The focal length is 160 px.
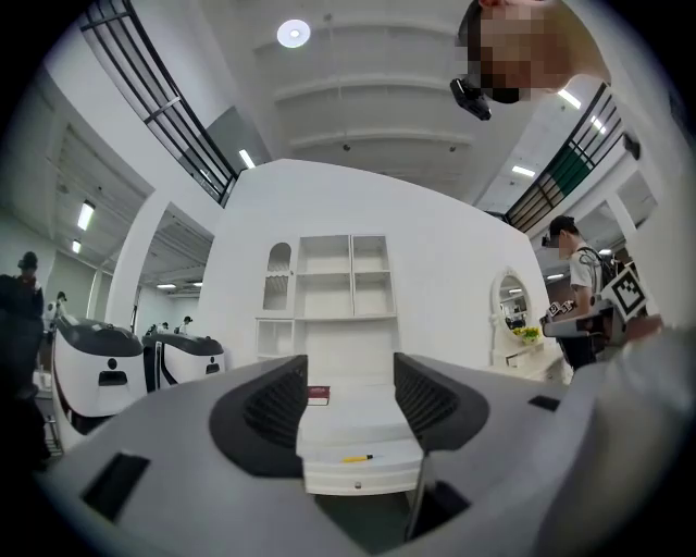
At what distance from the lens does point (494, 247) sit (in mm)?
1405

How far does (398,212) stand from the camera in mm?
1616

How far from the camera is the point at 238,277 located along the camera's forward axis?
1.529m

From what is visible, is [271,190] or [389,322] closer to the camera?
[389,322]

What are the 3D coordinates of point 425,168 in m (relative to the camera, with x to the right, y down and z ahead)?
(2.455, -3.569, 4.508)

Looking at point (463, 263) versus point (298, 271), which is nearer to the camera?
point (298, 271)

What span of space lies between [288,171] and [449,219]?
2203mm

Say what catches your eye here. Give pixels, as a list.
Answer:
- screwdriver [356, 458]

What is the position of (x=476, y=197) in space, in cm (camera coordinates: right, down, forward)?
(496.1, -313.7, 513.6)

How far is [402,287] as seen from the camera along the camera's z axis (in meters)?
1.355

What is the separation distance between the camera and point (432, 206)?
1.619 m

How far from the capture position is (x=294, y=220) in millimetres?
1695

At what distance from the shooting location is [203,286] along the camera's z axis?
60.81 inches

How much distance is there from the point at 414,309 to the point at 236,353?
1.661 meters

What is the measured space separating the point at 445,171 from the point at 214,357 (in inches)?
272.91

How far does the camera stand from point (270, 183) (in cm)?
199.0

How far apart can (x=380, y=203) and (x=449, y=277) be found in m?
1.037

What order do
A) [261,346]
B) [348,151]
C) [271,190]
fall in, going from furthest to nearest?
[348,151] → [271,190] → [261,346]
